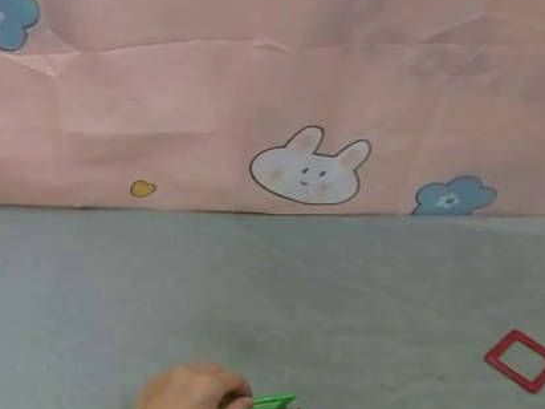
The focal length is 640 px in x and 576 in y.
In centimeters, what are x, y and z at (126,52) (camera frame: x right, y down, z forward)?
(-14.1, -16.4, 62.1)

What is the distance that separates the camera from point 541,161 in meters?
0.774

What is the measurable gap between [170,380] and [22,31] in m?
0.392

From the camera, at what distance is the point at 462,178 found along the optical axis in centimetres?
77.7

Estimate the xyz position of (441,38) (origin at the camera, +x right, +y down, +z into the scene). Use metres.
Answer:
(0.146, -0.166, 0.648)

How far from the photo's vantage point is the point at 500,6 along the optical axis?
0.629 m

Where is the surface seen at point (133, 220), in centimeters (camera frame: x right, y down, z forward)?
(-16.9, 2.1, 76.8)

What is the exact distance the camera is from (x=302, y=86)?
2.200 ft

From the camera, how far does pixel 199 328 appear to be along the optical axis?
0.681 m

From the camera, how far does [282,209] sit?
2.573ft

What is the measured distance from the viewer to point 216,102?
2.196 ft

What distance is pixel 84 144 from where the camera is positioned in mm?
692

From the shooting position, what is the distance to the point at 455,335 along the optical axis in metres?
0.714
